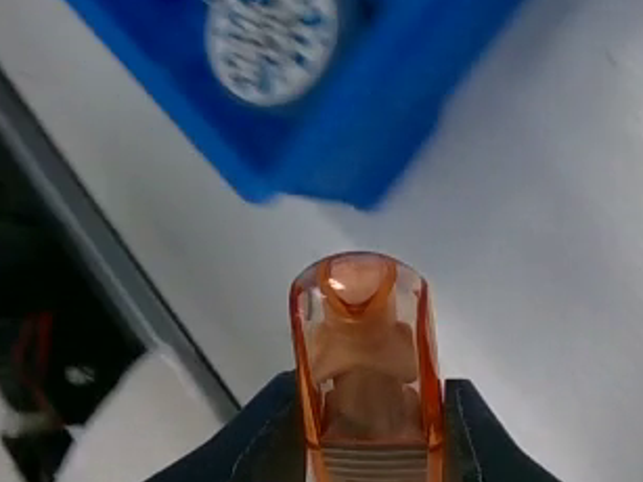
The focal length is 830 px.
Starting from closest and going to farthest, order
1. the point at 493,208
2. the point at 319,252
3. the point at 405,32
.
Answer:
1. the point at 405,32
2. the point at 493,208
3. the point at 319,252

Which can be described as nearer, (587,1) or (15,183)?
(587,1)

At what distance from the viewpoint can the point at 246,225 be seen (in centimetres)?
42.4

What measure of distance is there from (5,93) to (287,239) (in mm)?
237

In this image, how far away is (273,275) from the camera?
413mm

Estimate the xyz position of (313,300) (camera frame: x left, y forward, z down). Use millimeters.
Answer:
(1, 132, 10)

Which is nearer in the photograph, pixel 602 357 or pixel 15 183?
pixel 602 357

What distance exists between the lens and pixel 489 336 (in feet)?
1.135

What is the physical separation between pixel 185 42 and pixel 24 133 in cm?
16.1

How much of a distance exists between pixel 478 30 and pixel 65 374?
0.989 feet

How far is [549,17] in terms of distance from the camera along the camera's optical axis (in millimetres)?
341

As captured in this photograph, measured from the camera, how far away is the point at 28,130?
1.709ft

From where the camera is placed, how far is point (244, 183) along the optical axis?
318 millimetres

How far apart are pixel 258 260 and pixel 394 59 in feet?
0.508

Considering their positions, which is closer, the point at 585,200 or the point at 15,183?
the point at 585,200

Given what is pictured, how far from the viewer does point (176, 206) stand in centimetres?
45.1

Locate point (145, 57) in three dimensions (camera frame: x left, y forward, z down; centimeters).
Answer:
(7.1, 35.1, -7.5)

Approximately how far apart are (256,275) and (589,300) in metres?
0.170

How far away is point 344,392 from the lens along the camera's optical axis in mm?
134

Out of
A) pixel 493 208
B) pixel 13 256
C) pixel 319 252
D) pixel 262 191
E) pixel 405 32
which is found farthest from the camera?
pixel 13 256

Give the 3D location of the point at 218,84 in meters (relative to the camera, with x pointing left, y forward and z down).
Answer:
(0.040, 0.339, -0.062)

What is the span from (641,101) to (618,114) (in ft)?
0.033

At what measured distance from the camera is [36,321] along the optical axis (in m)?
0.494
